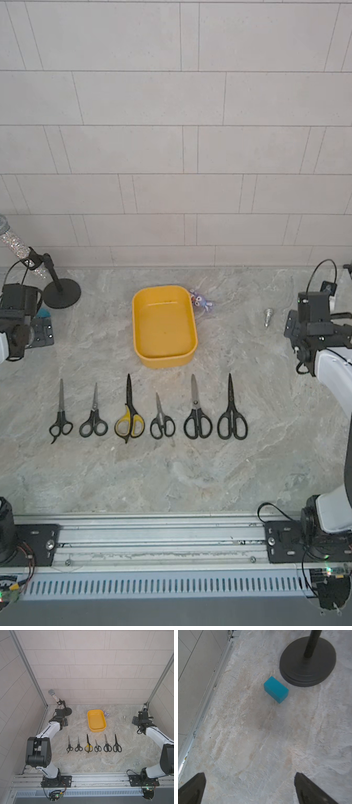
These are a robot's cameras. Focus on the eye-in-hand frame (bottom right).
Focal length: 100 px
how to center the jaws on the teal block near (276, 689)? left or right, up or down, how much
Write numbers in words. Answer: Fifty-two millimetres right, fifty millimetres up
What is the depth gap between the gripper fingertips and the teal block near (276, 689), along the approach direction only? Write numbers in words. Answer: One hundred forty-four millimetres
